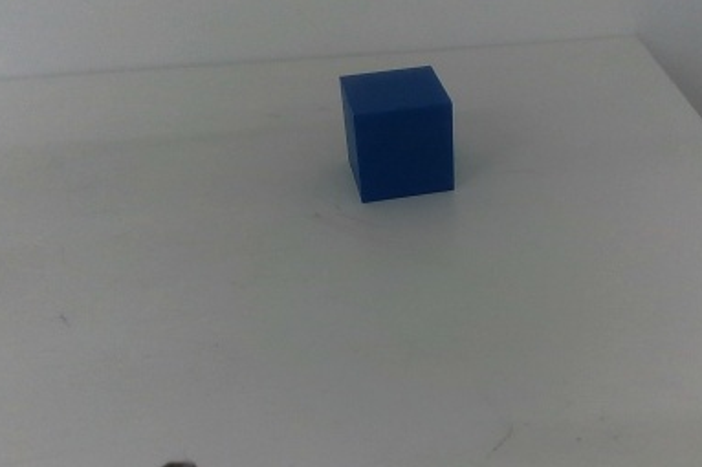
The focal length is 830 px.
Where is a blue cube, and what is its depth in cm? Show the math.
Position in the image: (398, 132)
Endpoints: (392, 69), (408, 197)
Size in pixels = √((408 - 392)² + (197 - 69)²) = 129 px
Physical size ≈ 7.0 cm
Distance = focal length × physical size / size in pixels = 830 × 7.0 / 129 = 45.0 cm
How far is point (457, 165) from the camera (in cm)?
47.8
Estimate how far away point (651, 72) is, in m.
0.577
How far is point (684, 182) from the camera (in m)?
0.449
